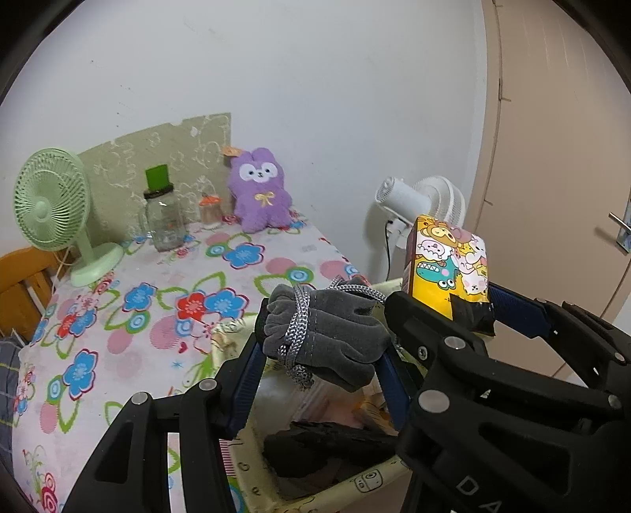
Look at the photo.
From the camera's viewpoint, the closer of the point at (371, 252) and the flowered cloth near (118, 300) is the flowered cloth near (118, 300).
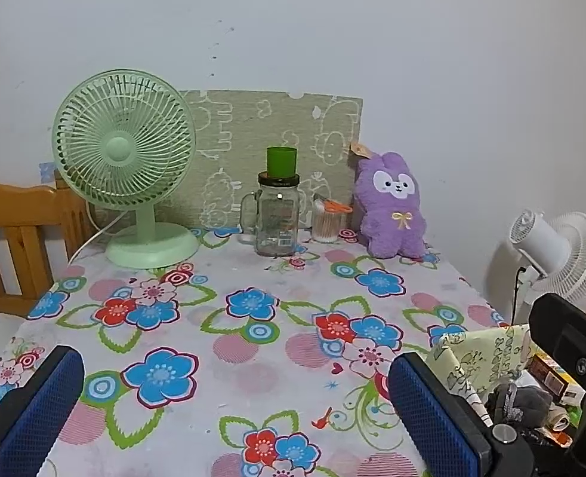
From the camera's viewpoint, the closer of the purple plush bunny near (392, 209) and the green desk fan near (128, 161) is the green desk fan.
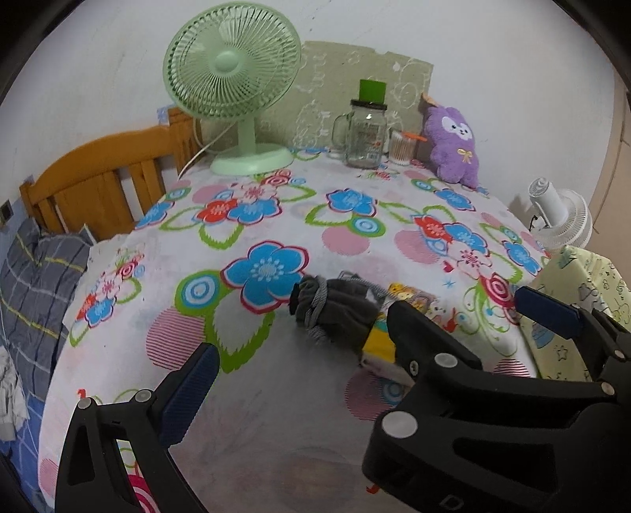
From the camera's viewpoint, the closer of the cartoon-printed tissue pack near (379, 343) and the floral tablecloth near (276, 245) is the cartoon-printed tissue pack.
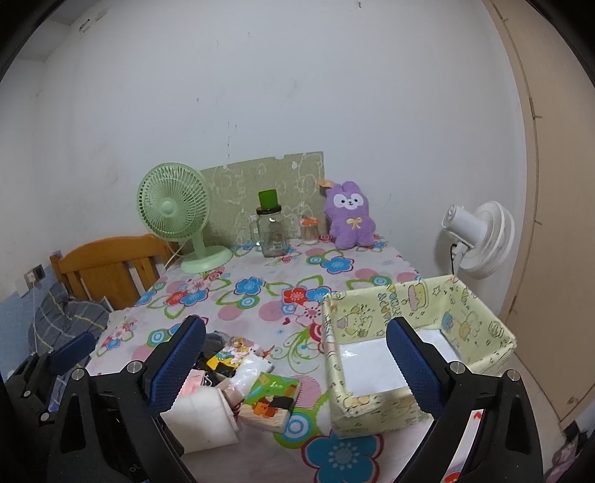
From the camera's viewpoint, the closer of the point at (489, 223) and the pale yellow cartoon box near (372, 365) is the pale yellow cartoon box near (372, 365).
